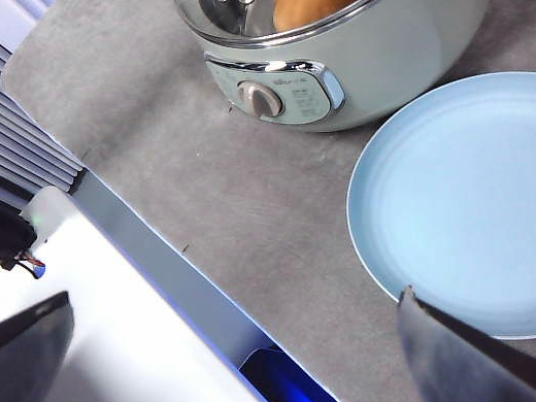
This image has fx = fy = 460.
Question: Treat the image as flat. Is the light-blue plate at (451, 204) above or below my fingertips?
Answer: above

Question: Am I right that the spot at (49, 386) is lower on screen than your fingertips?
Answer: yes

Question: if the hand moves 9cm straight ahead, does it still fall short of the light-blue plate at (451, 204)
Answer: yes

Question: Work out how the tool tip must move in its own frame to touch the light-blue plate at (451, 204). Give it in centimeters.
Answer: right by 16.2cm; down by 4.8cm; forward by 21.4cm

